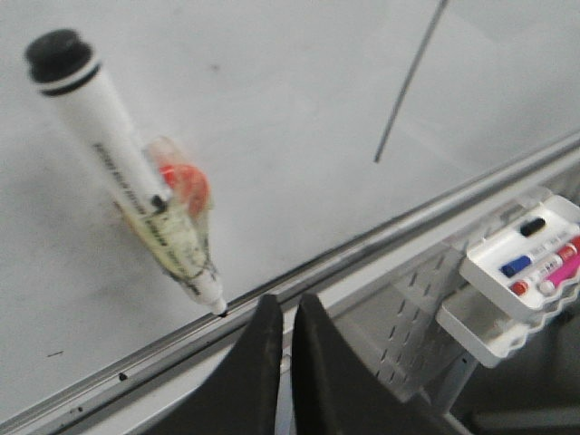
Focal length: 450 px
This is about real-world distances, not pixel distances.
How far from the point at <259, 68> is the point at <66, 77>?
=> 3 in.
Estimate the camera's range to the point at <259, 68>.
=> 6 in.
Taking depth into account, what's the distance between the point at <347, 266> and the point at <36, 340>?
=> 7 in.
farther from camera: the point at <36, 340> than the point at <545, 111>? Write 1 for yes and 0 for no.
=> 0
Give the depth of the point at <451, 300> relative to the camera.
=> 21 in.
